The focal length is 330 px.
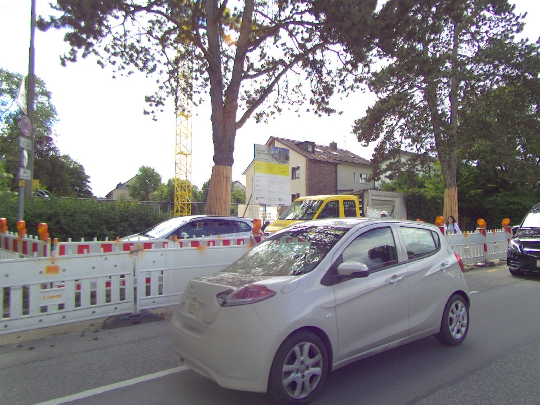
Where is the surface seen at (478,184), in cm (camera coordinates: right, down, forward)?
(1789, -153, 2945)

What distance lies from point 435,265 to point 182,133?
4221 cm

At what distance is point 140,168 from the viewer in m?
66.5

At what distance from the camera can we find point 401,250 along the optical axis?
3.69 metres

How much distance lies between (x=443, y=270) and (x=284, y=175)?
11869mm

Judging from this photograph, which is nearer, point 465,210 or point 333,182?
point 465,210

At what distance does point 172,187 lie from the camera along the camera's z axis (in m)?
52.8

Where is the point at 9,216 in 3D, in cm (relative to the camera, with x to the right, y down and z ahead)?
(-610, 31, 749)

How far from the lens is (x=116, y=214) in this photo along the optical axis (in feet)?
33.0

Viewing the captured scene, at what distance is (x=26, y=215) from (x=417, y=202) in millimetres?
25070

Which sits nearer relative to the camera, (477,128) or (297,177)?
(477,128)

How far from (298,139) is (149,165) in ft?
127

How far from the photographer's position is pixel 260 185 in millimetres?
14680

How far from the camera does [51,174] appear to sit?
65660mm

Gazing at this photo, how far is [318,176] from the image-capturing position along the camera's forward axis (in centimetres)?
3465

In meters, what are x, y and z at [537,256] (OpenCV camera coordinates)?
(6.39, 1.25, 8.28)

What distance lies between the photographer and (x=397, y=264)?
11.5 feet

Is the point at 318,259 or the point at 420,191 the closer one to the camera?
the point at 318,259

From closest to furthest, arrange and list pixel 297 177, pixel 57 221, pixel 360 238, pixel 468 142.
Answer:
pixel 360 238 → pixel 57 221 → pixel 468 142 → pixel 297 177

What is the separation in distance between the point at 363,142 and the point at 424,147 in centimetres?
523

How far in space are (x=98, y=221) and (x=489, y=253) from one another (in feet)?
42.4

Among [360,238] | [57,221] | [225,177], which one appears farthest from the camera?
[225,177]

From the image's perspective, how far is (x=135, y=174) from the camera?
219 feet
